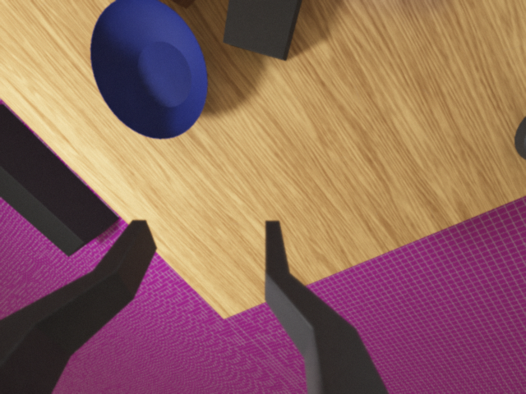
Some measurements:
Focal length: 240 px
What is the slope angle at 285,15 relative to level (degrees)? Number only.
0
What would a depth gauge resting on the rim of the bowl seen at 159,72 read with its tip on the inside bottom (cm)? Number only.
4.0
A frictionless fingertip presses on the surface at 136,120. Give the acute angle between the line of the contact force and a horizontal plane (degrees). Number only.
41
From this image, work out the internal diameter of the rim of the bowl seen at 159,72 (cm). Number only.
17.2
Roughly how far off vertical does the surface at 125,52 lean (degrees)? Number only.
54
